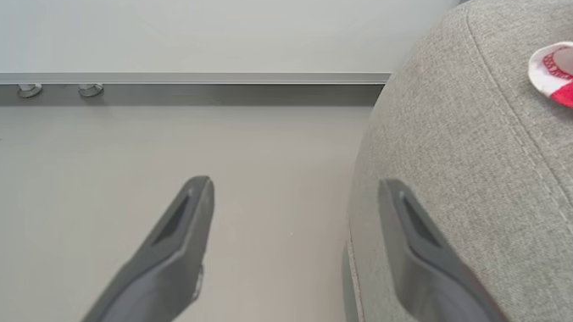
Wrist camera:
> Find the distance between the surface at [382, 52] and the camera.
0.570 meters.
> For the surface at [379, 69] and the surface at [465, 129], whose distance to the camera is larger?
The surface at [379, 69].
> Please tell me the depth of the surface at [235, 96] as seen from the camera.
0.677 meters.
